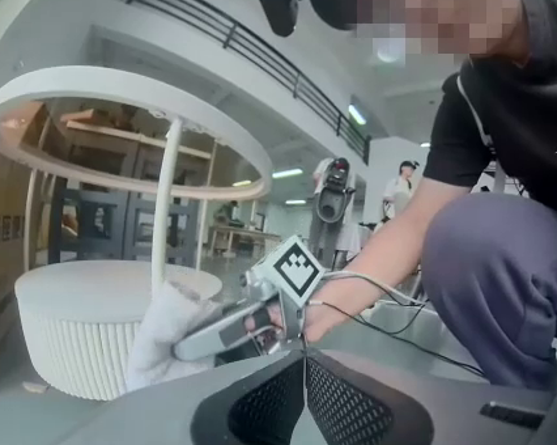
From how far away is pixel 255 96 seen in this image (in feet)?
8.840

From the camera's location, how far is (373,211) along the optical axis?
457.1cm

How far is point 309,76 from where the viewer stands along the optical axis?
11.853 ft

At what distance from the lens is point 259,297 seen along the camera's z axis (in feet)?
0.723

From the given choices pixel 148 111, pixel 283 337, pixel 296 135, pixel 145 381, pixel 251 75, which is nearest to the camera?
pixel 145 381

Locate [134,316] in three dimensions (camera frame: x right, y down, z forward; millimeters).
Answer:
(-200, 119, 220)

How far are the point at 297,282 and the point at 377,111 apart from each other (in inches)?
261.80

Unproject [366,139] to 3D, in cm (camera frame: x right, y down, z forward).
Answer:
(241.4, -240.6, 509.4)

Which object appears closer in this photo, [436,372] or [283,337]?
[283,337]

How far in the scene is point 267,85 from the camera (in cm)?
277.5

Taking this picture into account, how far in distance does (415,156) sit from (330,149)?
226.7 centimetres

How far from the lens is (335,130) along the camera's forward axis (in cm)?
424.7

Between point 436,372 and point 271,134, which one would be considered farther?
point 271,134

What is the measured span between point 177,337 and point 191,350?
0.064ft

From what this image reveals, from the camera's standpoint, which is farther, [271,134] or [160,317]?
[271,134]

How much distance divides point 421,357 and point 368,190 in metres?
4.922

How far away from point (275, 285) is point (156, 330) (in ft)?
0.439

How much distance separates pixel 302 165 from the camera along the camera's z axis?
5.179 m

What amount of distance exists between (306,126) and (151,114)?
3643 mm

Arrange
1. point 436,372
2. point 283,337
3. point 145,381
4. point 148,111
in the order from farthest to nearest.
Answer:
point 436,372 → point 283,337 → point 148,111 → point 145,381

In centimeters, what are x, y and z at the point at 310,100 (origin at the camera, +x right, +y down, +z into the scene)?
(58.8, -247.3, 367.4)

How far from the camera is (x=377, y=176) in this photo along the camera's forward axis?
15.468 feet

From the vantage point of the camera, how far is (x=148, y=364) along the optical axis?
144 millimetres
